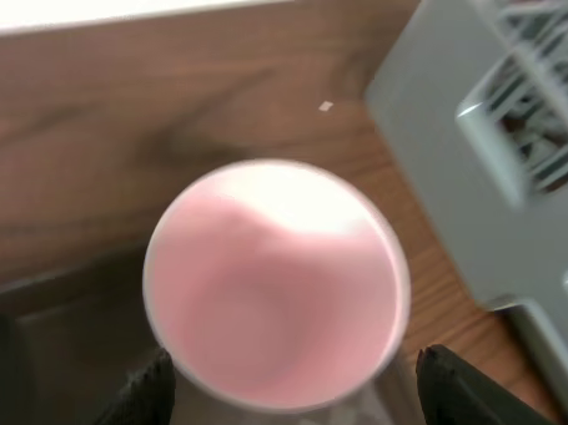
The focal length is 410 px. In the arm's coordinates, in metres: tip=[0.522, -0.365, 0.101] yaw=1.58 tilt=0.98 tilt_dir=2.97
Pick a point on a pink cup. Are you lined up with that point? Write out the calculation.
Pink cup: at (240, 236)
Where the gripper would land if lowered straight down: (275, 379)
Gap right in the image ≈ -0.013 m
Gap up in the image ≈ 0.047 m
Image right, in the arm's axes = (cos(yaw), sin(yaw)) = (cos(1.58), sin(1.58)) = (-0.009, 1.000)
Image up, in the arm's axes = (-sin(yaw), cos(yaw)) = (-1.000, -0.009)
Move = gap right × image right + gap up × image up = -0.013 × (-0.009, 1.000) + 0.047 × (-1.000, -0.009) = (-0.047, -0.013) m
Goal = tip + move = (0.522, -0.365) + (-0.047, -0.013) = (0.475, -0.378) m
Distance to move = √((-0.047)² + (-0.013)²) = 0.049 m
Lined up (within 0.02 m)? 0.049 ≥ 0.02, so no
